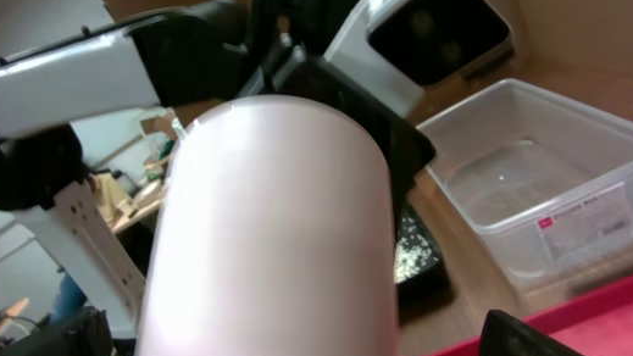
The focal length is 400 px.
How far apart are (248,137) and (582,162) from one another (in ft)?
1.80

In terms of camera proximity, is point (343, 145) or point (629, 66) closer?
point (343, 145)

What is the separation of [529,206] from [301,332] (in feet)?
1.74

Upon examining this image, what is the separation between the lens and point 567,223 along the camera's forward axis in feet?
1.27

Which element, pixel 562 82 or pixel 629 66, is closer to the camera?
pixel 629 66

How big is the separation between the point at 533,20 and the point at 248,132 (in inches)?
34.62

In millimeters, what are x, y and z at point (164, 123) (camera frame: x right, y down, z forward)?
(-844, -300, 2135)

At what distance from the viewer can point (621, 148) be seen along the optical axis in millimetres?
426

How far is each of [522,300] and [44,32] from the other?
279.3 centimetres

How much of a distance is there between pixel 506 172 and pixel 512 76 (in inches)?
14.00

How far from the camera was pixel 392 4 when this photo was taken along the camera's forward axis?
0.16 meters

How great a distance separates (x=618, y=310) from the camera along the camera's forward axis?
365mm

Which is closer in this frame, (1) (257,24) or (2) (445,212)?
(1) (257,24)

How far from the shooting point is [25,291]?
2726mm

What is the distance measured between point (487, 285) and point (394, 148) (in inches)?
14.11

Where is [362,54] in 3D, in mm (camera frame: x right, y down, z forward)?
(20, -54, 176)

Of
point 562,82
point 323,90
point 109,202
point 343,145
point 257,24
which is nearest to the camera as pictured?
point 343,145

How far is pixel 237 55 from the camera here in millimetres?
241

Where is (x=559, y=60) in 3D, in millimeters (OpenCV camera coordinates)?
(470, -229, 798)

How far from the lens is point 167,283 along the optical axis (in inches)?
3.38

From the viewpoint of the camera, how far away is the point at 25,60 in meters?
0.29

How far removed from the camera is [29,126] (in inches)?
12.38

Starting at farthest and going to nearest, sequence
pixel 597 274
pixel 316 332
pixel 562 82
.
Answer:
pixel 562 82
pixel 597 274
pixel 316 332
